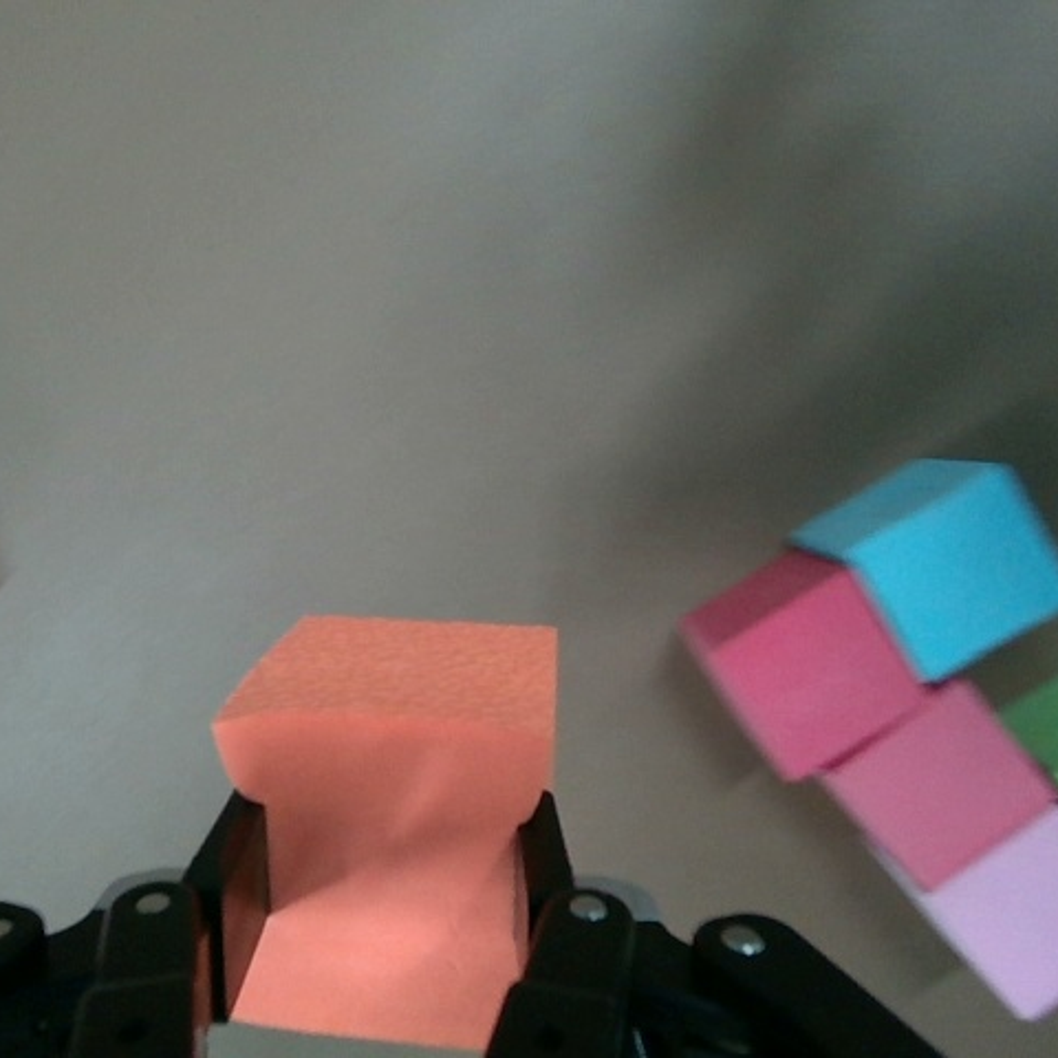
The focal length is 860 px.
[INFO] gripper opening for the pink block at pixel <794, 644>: 6 centimeters
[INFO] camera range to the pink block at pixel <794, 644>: 31 centimeters
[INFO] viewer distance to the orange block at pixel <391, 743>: 14 centimeters
